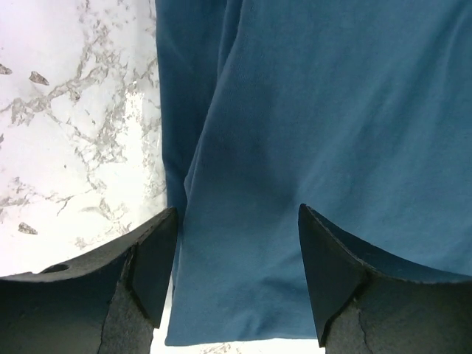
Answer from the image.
Check the distance from my fingertips to the cloth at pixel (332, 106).
roughly 72 mm
